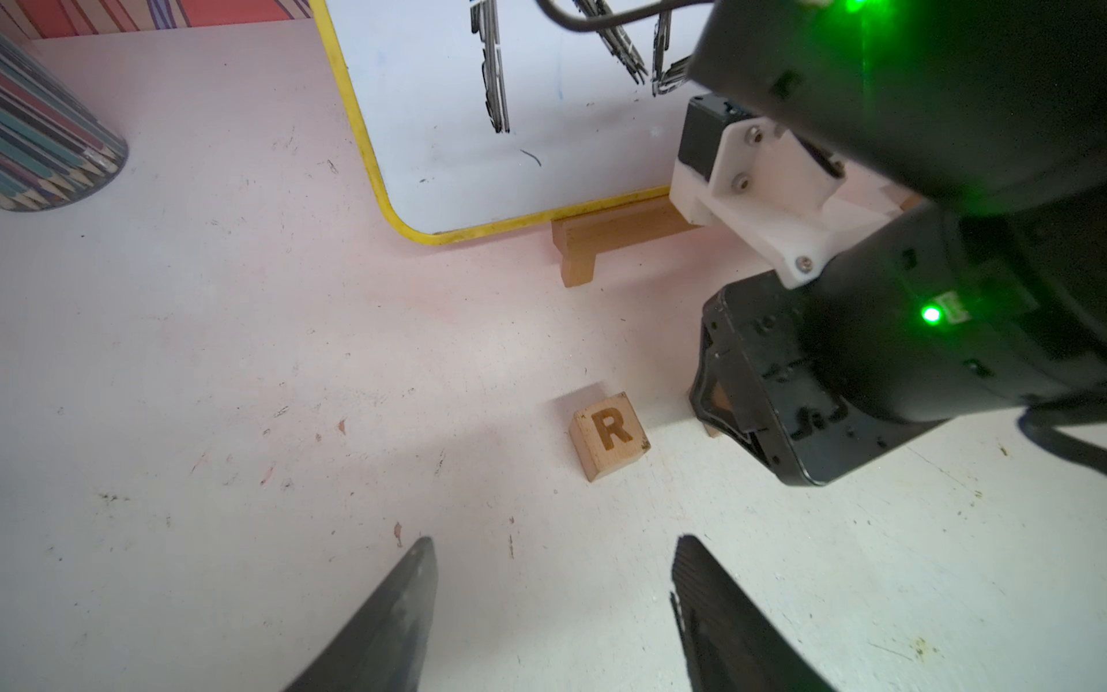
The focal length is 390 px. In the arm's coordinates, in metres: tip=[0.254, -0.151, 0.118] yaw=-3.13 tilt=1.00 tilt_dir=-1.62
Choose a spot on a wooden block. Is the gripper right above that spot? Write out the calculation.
Wooden block: at (605, 428)
Where the gripper would land: (534, 571)
Gap right in the image ≈ 0.032 m
Gap up in the image ≈ 0.056 m
Image right, in the arm's axes = (cos(yaw), sin(yaw)) = (cos(-3.13), sin(-3.13)) = (-1.000, -0.012)
Image up, in the arm's axes = (-sin(yaw), cos(yaw)) = (0.012, -1.000)
Move = gap right · image right + gap up · image up = 0.032 · (-1.000, -0.012) + 0.056 · (0.012, -1.000) = (-0.031, -0.056) m
New position = tip + move = (0.254, -0.151) + (-0.031, -0.056) = (0.223, -0.207) m
Distance to move = √((-0.031)² + (-0.056)²) = 0.064 m
Lined up (within 0.02 m)? 0.064 ≥ 0.02, so no
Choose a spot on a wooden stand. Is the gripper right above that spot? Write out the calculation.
Wooden stand: at (590, 234)
Where the gripper would land: (534, 571)
Gap right in the image ≈ 0.024 m
Gap up in the image ≈ 0.148 m
Image right, in the arm's axes = (cos(yaw), sin(yaw)) = (cos(-3.13), sin(-3.13)) = (-1.000, -0.012)
Image up, in the arm's axes = (-sin(yaw), cos(yaw)) = (0.012, -1.000)
Move = gap right · image right + gap up · image up = 0.024 · (-1.000, -0.012) + 0.148 · (0.012, -1.000) = (-0.022, -0.148) m
New position = tip + move = (0.254, -0.151) + (-0.022, -0.148) = (0.232, -0.299) m
Distance to move = √((-0.022)² + (-0.148)²) = 0.150 m
Lined up (within 0.02 m)? 0.150 ≥ 0.02, so no
